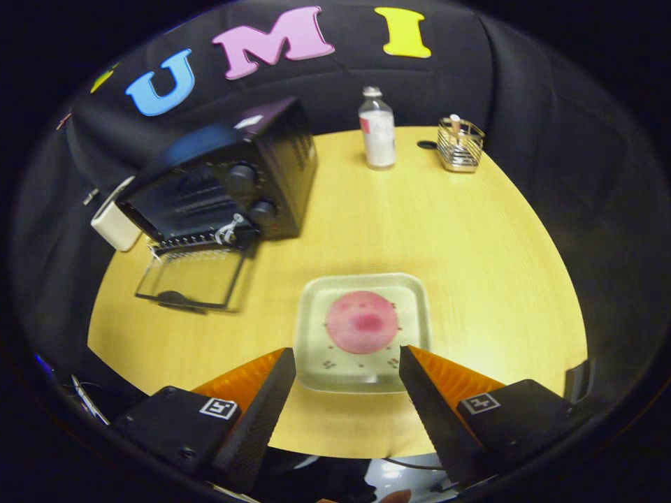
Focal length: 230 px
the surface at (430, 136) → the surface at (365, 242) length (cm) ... 44.1
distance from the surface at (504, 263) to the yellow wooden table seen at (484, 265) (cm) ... 3.5
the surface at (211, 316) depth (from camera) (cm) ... 30.8
